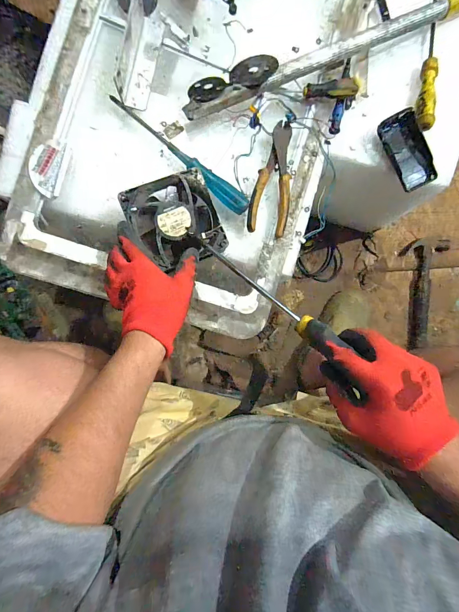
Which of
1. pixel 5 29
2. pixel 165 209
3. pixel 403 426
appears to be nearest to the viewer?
pixel 403 426

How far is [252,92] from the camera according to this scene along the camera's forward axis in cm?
43.2

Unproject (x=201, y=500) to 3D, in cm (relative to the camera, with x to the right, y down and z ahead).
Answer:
(-2.4, 16.9, 26.0)

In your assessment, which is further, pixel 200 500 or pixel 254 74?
pixel 254 74

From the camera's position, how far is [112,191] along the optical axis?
437 millimetres

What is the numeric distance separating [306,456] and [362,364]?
0.388 feet

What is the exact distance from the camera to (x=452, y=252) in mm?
814

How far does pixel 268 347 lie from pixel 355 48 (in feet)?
1.950

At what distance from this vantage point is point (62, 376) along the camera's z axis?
1.089 feet

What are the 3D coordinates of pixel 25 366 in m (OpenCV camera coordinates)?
(-0.210, 0.063, 0.309)

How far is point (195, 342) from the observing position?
2.532ft

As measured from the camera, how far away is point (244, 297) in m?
0.467

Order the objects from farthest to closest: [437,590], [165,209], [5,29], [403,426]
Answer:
[5,29]
[165,209]
[403,426]
[437,590]

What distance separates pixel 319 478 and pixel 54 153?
530 millimetres

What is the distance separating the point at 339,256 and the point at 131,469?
2.177 feet

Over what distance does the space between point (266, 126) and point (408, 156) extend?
0.236m

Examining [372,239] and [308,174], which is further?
[372,239]

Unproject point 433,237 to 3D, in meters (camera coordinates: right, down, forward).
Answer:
(0.541, -0.181, 0.796)

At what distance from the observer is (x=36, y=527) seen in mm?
226

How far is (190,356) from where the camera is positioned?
77.8 cm

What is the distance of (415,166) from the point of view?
1.594ft

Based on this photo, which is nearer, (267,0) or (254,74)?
(254,74)

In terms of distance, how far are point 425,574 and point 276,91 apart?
0.600 meters
